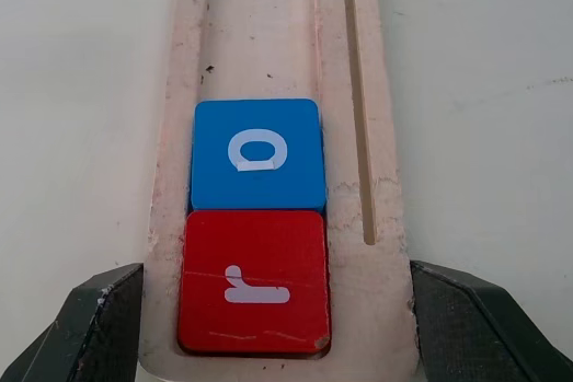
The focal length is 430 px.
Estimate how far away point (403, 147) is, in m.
0.12
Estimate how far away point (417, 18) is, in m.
0.13
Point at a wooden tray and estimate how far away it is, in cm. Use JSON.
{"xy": [251, 39], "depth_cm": 12.8}
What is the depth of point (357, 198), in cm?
10.4
